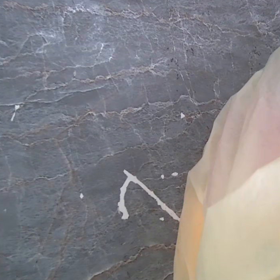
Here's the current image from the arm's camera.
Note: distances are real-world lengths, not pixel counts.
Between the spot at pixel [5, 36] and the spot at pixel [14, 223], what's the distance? 9.5 cm
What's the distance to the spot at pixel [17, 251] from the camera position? 15.4 cm
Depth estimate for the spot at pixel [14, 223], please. 15.7 cm
